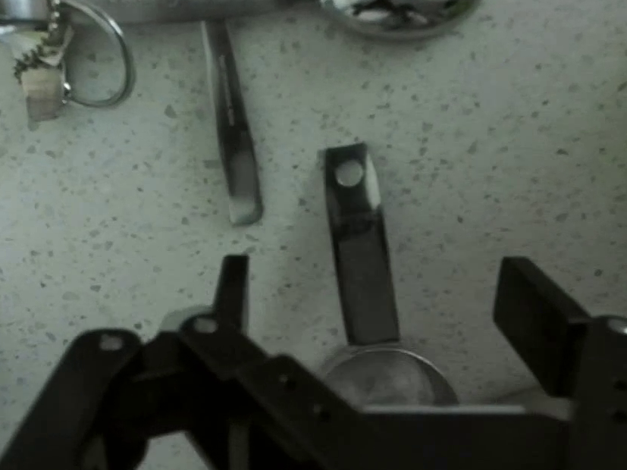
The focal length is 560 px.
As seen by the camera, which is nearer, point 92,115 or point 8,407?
point 92,115

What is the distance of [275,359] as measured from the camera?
102mm

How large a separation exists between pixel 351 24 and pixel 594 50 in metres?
0.08

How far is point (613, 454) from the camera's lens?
82 mm

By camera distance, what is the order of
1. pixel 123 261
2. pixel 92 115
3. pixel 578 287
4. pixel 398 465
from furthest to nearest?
pixel 578 287, pixel 123 261, pixel 92 115, pixel 398 465

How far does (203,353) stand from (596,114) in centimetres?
15.9

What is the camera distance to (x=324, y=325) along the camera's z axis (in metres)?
0.22

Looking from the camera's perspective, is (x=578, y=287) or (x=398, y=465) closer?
(x=398, y=465)

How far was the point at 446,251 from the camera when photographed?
210 mm

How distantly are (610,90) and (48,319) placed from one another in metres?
0.21

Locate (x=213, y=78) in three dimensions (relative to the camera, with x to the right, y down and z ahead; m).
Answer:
(-0.030, -0.048, 0.166)

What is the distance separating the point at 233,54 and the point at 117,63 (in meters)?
0.04

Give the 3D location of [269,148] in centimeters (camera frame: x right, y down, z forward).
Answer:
(-1.5, -2.8, 18.2)

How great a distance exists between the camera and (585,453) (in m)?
0.08

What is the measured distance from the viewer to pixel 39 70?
153 mm

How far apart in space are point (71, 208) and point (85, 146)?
0.89 inches

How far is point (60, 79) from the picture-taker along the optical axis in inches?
6.10

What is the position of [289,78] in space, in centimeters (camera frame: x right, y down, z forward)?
(-0.8, -4.9, 17.3)

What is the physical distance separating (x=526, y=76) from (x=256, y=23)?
3.51 inches

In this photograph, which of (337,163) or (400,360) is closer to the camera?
(337,163)

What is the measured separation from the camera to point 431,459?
8.9cm

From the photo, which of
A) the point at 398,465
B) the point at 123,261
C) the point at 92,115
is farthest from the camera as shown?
the point at 123,261

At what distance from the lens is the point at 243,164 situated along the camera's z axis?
0.590 ft
